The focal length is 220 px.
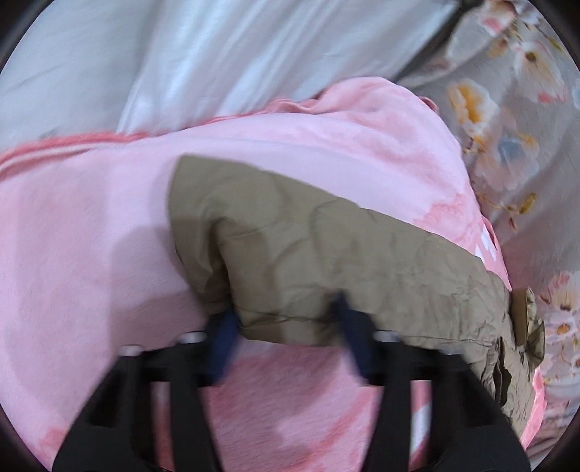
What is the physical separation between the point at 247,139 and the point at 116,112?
0.427 feet

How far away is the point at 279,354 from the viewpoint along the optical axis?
0.116m

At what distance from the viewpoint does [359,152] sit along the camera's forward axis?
0.269m

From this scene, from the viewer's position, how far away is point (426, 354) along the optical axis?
65 mm

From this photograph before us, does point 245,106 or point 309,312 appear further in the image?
point 245,106

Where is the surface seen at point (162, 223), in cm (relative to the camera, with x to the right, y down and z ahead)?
(-7.6, -0.7, 11.8)

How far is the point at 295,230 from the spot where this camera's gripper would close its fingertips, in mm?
38

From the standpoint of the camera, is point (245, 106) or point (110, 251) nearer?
point (110, 251)

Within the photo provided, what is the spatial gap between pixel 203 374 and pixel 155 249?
0.261 feet

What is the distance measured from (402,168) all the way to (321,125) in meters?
0.137

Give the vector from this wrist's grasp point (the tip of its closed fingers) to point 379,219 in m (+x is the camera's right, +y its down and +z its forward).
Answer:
(0.086, -0.051, 0.070)

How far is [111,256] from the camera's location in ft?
0.317

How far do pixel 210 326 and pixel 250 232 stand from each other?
0.169 ft

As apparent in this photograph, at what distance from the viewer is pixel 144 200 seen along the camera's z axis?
11.6cm

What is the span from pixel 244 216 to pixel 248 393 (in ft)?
0.318

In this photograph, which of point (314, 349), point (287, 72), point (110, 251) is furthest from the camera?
point (287, 72)

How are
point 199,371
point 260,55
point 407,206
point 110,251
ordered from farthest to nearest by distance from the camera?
point 407,206
point 260,55
point 110,251
point 199,371

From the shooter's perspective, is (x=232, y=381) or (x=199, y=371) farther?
(x=232, y=381)

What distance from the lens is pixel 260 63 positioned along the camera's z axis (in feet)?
0.626

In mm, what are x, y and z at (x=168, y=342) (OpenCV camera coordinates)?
(-65, 57, 96)

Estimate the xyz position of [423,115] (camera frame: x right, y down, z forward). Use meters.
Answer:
(0.256, -0.230, 0.325)

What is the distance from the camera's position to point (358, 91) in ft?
1.025

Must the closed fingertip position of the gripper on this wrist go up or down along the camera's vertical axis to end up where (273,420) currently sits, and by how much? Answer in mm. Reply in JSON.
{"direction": "down", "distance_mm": 67}

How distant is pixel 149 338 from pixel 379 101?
422 millimetres

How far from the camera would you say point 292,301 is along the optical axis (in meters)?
0.114

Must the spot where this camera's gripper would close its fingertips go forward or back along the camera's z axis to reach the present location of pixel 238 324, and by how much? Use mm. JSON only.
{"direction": "back", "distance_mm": 28}

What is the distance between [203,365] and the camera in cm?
6.5
